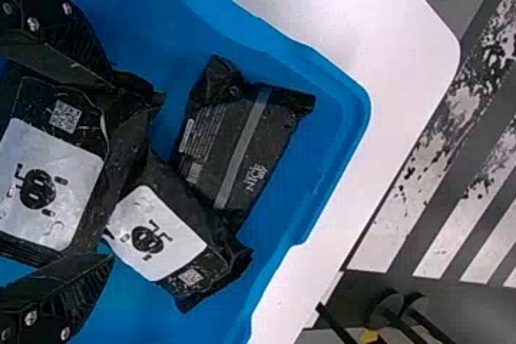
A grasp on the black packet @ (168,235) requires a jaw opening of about 6.7 cm.
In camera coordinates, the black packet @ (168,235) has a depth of 21.4 cm.
